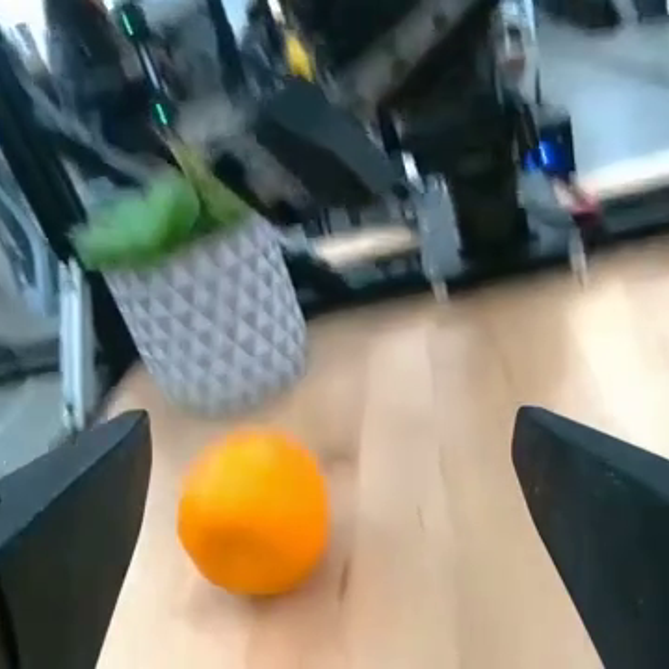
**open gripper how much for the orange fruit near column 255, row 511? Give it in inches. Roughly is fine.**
3 in

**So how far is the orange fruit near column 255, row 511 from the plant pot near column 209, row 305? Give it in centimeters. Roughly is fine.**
18 cm

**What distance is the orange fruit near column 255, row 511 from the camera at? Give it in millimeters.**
268 mm

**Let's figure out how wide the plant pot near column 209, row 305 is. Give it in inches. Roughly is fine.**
5 in

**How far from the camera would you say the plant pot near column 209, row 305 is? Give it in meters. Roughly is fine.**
0.41 m

